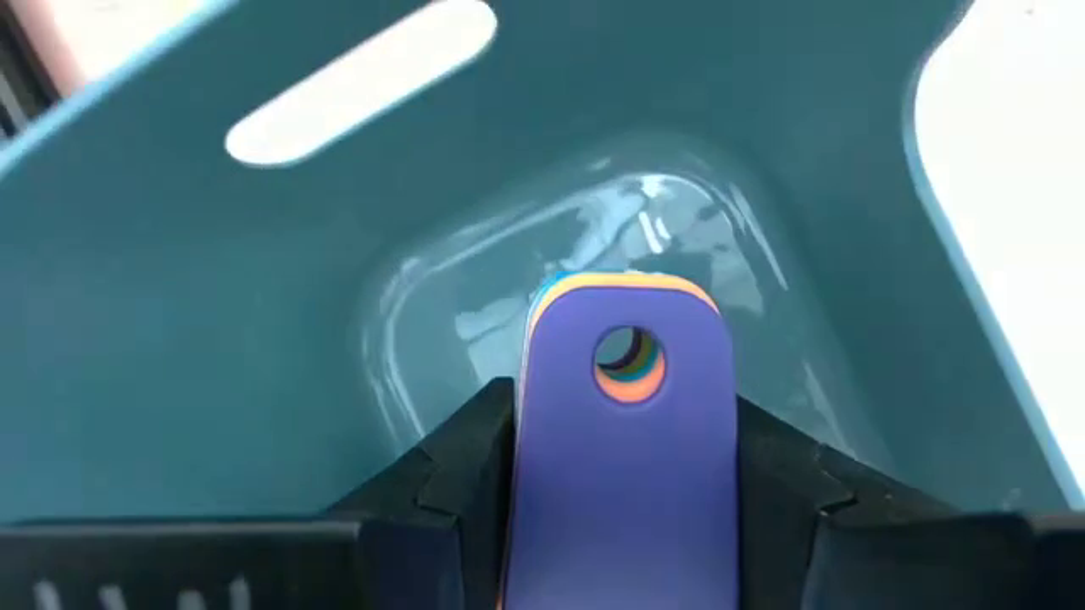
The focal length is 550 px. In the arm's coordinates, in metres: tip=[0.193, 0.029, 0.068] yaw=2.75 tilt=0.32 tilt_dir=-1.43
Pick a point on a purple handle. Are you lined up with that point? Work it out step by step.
Purple handle: at (623, 527)
Where the gripper would land: (597, 405)
Error right in the picture: about 0.006 m
Error up in the picture: about -0.010 m
Picture right, in the arm's axes = (cos(yaw), sin(yaw)) = (cos(2.75), sin(2.75)) = (-0.924, 0.382)
Picture up, in the arm's axes = (-sin(yaw), cos(yaw)) = (-0.382, -0.924)
Move = error right * picture right + error up * picture up = 0.006 * (-0.924, 0.382) + (-0.010) * (-0.382, -0.924) = (-0.002, 0.012) m
New position = tip + move = (0.193, 0.029) + (-0.002, 0.012) = (0.191, 0.041) m
Distance to move = sqrt((-0.002)^2 + 0.012^2) = 0.012 m
Lined up (within 0.02 m)? 0.012 < 0.02, so yes
